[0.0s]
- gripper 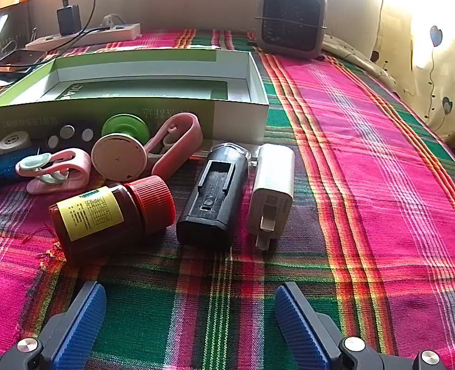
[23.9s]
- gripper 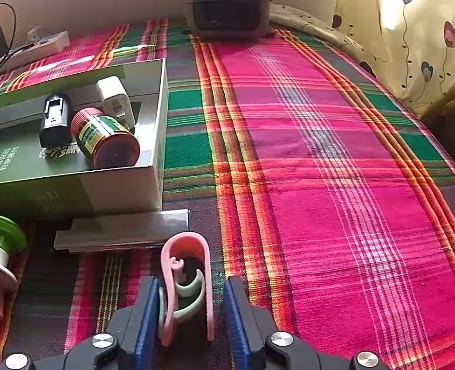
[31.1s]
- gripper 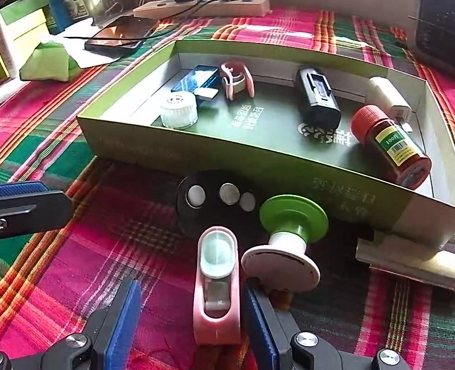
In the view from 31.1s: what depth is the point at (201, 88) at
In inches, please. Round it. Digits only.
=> 9
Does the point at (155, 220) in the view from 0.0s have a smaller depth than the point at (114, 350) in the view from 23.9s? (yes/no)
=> No
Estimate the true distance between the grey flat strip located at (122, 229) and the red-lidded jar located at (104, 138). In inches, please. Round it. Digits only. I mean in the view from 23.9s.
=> 2
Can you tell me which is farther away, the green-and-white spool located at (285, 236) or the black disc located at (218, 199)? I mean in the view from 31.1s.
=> black disc
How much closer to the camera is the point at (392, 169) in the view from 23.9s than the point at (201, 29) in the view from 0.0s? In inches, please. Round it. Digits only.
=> 16
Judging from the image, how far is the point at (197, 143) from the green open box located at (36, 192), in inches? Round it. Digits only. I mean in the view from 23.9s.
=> 4
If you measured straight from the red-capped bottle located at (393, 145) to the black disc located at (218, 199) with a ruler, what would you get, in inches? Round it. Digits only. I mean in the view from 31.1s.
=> 4
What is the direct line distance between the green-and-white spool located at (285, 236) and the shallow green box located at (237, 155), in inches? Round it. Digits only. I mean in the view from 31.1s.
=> 2
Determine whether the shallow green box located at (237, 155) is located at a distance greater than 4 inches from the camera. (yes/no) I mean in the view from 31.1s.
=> Yes
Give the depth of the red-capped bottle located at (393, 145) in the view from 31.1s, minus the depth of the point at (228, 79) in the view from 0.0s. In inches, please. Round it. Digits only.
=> -7
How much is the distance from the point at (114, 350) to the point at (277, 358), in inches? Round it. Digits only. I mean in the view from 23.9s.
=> 2
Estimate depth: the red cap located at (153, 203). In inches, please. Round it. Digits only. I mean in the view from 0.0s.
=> 5
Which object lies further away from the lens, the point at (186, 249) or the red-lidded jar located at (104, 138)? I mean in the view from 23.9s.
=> red-lidded jar located at (104, 138)
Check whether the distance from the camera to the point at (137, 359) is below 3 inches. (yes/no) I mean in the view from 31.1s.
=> No
